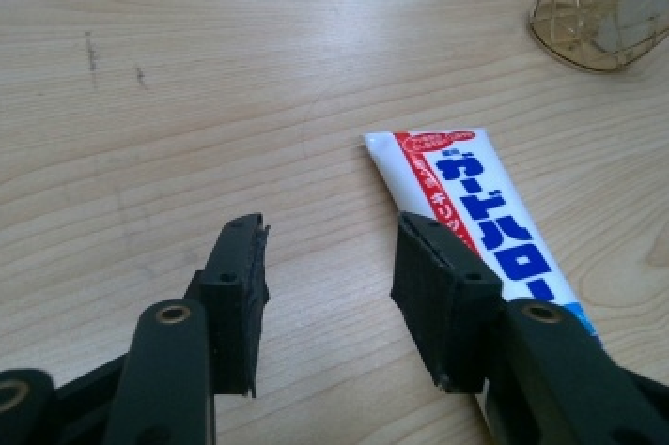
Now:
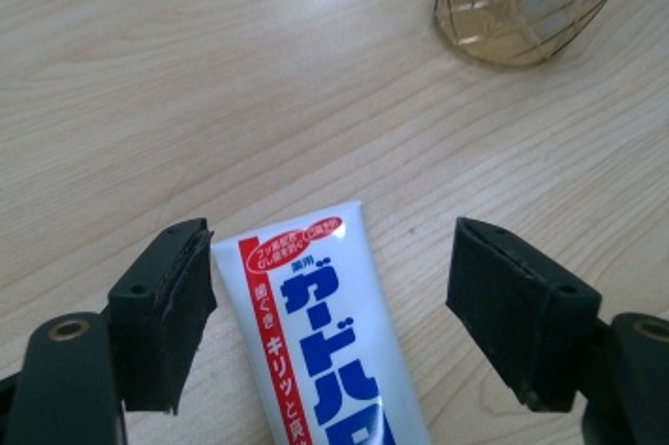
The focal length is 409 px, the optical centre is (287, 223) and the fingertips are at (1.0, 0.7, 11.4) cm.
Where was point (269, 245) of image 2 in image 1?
[420, 137]
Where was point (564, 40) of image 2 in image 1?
[634, 55]
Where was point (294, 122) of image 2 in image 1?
[419, 71]
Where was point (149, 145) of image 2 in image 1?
[299, 60]
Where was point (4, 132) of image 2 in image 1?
[169, 24]
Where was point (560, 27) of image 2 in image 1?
[640, 39]
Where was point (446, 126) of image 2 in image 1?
[541, 99]
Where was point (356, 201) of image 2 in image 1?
[481, 128]
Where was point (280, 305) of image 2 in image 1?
[438, 174]
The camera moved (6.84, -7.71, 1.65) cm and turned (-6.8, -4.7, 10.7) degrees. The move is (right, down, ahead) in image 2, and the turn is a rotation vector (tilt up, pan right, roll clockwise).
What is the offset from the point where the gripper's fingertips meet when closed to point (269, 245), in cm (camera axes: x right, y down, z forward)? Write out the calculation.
Same point in image 1: (420, 137)
Lens distortion: small
With the camera's turn undone = (420, 137) rotated by (6.8, 4.7, -10.7) degrees = (439, 53)
Disparity in y = 53 - 245 = -192 px
Pixels from centre = 53 - 223 = -170 px
Depth = (focal length * move down - pixels from centre * move ahead) / disparity = (409 * (-7.71) - (-170) * 1.65) / (-192) = (-3153.39 - (-280.5)) / (-192) = -2872.89 / (-192) = 15.0 cm
Right of the camera = (x - centre x) * depth / focal length = (269 - 287) * 15.0 / 409 = -0.7 cm
Down from the camera = (y - centre y) * depth / focal length = (245 - 223) * 15.0 / 409 = 0.8 cm
From the fingertips = (right, down, depth) - fingertips = (-0.7, 0.8, 15.0) - (1.0, 0.7, 11.4) = (-1.7, 0.1, 3.6) cm
Would closing now pinch that exact spot? no
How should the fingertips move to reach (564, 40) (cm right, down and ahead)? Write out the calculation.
Same point in image 1: (634, 55)
Lens distortion: small
With the camera's turn undone = (634, 55) rotated by (6.8, 4.7, -10.7) degrees = (676, -98)
Disparity in y = -98 - 40 = -138 px
Pixels from centre = -98 - 223 = -321 px
Depth = (focal length * move down - pixels from centre * move ahead) / disparity = (409 * (-7.71) - (-321) * 1.65) / (-138) = (-3153.39 - (-529.65)) / (-138) = -2623.74 / (-138) = 19.0 cm
Right of the camera: about 13.0 cm
Down from the camera: about -8.6 cm
From the fingertips = (right, down, depth) - fingertips = (13.0, -8.6, 19.0) - (1.0, 0.7, 11.4) = (12.0, -9.3, 7.6) cm
Would closing now pinch that exact spot? no
